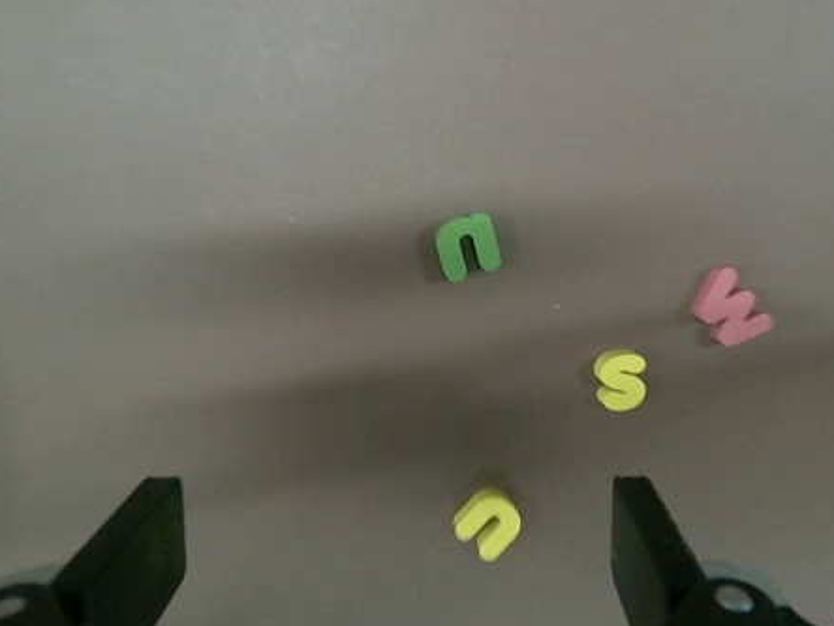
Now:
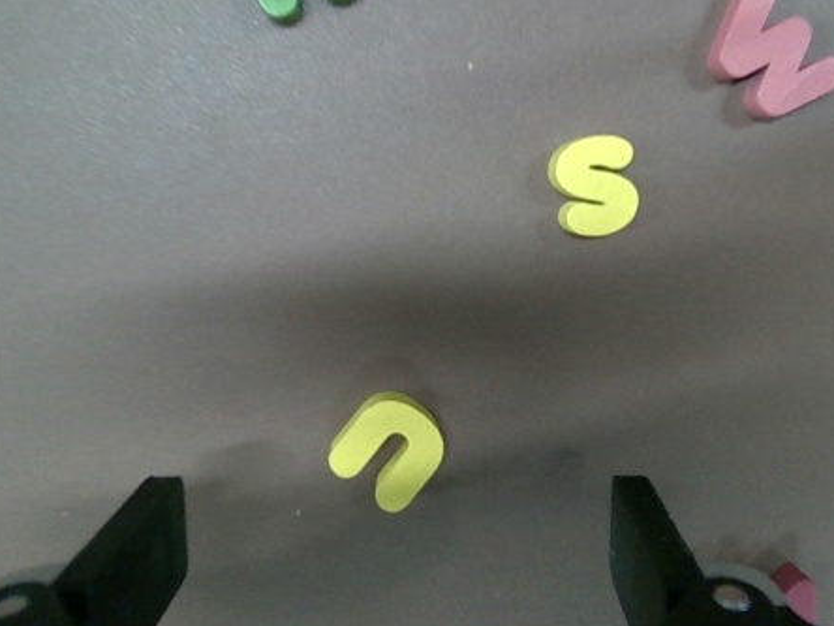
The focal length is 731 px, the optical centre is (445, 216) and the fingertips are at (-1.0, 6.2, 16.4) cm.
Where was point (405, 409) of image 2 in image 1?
[500, 502]
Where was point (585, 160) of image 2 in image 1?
[617, 367]
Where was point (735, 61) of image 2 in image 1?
[708, 314]
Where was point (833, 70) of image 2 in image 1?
[765, 321]
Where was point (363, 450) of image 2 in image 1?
[474, 524]
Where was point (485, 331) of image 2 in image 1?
[550, 459]
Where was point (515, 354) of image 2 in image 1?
[566, 473]
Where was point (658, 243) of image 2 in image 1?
[654, 416]
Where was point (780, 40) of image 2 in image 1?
[736, 303]
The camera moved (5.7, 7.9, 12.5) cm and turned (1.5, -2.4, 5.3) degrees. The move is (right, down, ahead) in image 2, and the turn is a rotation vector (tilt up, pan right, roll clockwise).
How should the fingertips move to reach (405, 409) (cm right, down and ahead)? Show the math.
Match in image 1: (500, 502)
Lens distortion: small
Corrected for the turn = (500, 502) rotated by (-1.5, 2.4, -5.3) degrees = (559, 518)
Shift in x = 559 - 405 = 154 px
Pixels from centre = 559 - 445 = 114 px
Depth = (focal length × move right - pixels from centre × move ahead) / shift = (731 × 5.7 - 114 × 12.5) / 154 = (4166.7 - 1425) / 154 = 2741.7 / 154 = 17.8 cm
Right of the camera = (x - centre x) × depth / focal length = (405 - 445) × 17.8 / 731 = -1.0 cm
Down from the camera = (y - centre y) × depth / focal length = (409 - 216) × 17.8 / 731 = 4.7 cm
From the fingertips = (right, down, depth) - fingertips = (-1.0, 4.7, 17.8) - (-1.0, 6.2, 16.4) = (0.0, -1.5, 1.4) cm
If I closed now, would that point be between the fingertips? no
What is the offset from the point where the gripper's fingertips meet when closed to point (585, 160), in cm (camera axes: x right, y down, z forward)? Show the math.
Match in image 1: (617, 367)
Lens distortion: small
Corrected for the turn = (617, 367) rotated by (-1.5, 2.4, -5.3) degrees = (665, 371)
Shift in y = 371 - 160 = 211 px
Pixels from centre = 371 - 216 = 155 px
Depth = (focal length × move down - pixels from centre × move ahead) / shift = (731 × 7.9 - 155 × 12.5) / 211 = (5774.9 - 1937.5) / 211 = 3837.4 / 211 = 18.2 cm
Right of the camera = (x - centre x) × depth / focal length = (585 - 445) × 18.2 / 731 = 3.5 cm
Down from the camera = (y - centre y) × depth / focal length = (160 - 216) × 18.2 / 731 = -1.4 cm
From the fingertips = (right, down, depth) - fingertips = (3.5, -1.4, 18.2) - (-1.0, 6.2, 16.4) = (4.5, -7.6, 1.8) cm
If I closed now, would that point be between the fingertips? no
